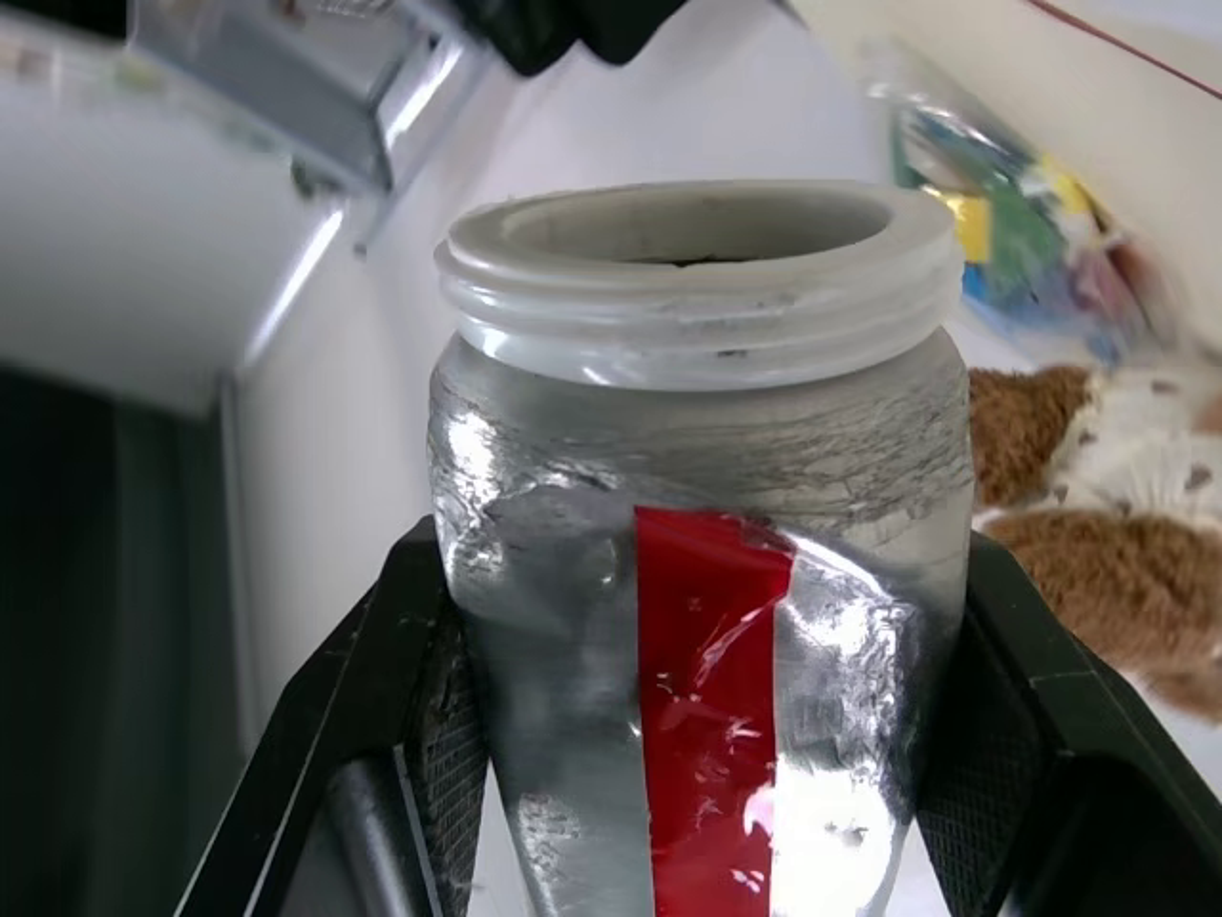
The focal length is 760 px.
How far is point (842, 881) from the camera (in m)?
0.073
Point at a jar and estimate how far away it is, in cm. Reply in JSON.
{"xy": [705, 572], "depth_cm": 5.8}
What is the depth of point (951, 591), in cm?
6.5
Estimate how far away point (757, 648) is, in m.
0.060
